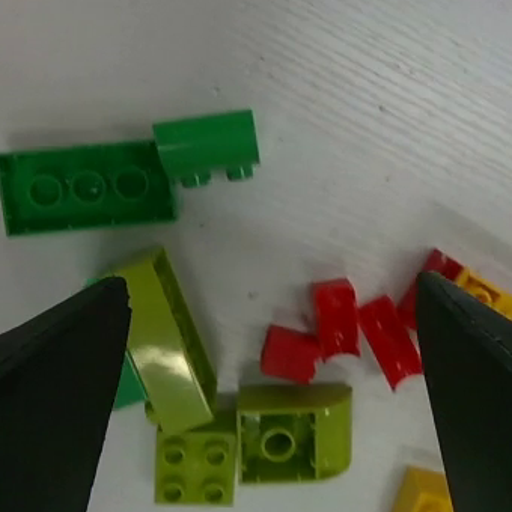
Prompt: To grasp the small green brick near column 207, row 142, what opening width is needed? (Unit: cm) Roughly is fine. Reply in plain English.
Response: A grasp on the small green brick near column 207, row 142 requires a jaw opening of about 2 cm.

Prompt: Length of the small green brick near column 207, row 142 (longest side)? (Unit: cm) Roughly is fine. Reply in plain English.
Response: The longest side of the small green brick near column 207, row 142 is approximately 3 cm.

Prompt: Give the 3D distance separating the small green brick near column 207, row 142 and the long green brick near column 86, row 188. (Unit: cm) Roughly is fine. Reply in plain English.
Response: The long green brick near column 86, row 188 lies at a distance from the small green brick near column 207, row 142 of about 6 cm.

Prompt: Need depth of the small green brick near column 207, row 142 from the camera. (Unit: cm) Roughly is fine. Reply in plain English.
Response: From the viewpoint of this photo, the small green brick near column 207, row 142 is 19 cm away.

